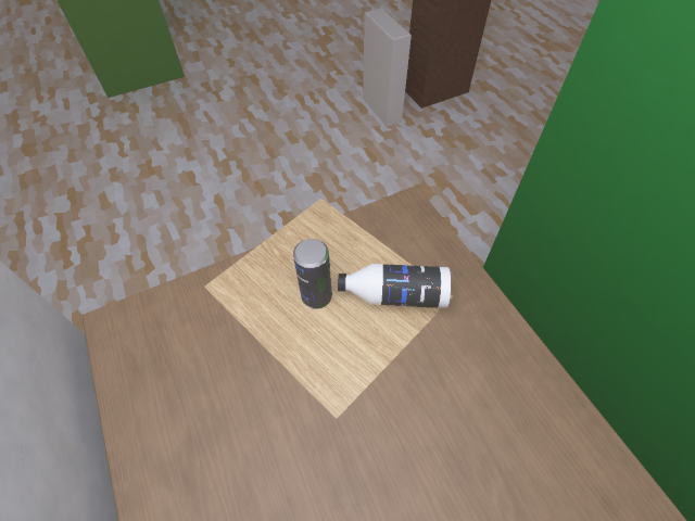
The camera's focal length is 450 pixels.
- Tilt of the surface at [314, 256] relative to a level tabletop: 1 degree
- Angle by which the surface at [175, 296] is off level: 0 degrees
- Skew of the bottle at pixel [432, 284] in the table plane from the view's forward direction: 85 degrees
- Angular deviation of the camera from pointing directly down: 34 degrees
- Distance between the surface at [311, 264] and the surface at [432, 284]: 19.9 centimetres
